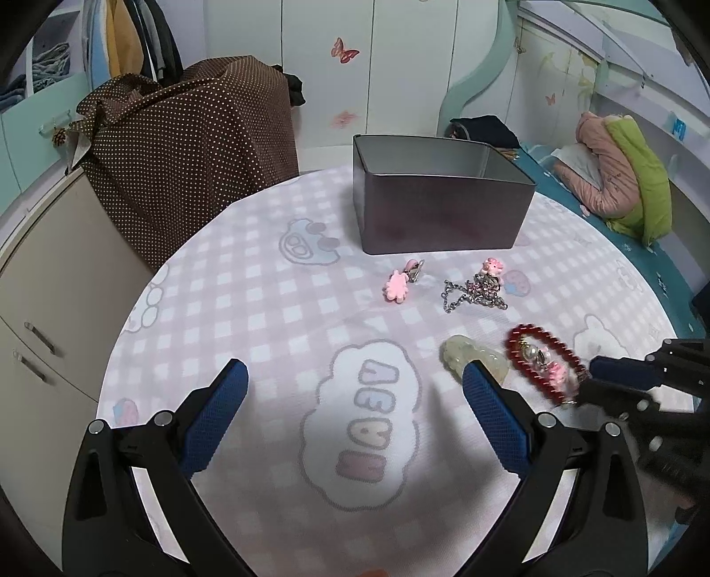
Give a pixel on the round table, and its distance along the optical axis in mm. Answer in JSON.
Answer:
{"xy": [222, 288], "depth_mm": 188}

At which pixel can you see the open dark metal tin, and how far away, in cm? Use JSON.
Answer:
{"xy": [443, 213], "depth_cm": 18.9}

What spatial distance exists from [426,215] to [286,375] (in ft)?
0.470

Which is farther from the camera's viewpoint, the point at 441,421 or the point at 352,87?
the point at 352,87

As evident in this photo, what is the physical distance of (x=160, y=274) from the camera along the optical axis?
19.8cm

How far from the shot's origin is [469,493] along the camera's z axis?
98 mm

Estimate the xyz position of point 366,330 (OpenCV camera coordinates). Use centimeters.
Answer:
(0.7, 2.7, 16.7)

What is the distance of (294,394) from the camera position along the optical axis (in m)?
0.137

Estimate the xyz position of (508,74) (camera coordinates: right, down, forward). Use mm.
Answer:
(815, -1127, 946)

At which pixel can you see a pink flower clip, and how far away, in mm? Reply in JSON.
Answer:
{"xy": [397, 284], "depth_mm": 184}

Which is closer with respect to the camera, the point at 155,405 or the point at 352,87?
the point at 155,405

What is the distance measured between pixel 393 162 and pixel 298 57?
1.124 meters

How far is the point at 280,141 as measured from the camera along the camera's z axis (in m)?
0.720

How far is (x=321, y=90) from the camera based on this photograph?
1.017 metres

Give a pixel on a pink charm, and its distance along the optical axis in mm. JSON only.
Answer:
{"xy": [492, 267], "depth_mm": 196}

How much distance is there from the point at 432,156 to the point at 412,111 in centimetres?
117.5

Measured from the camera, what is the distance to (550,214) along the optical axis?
10.82 inches

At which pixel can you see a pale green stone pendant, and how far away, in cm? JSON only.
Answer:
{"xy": [461, 355], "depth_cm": 14.4}

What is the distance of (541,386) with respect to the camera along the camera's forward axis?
133mm

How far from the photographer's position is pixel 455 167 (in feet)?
0.833

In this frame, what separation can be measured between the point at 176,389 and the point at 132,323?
80 mm

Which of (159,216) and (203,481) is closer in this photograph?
(203,481)
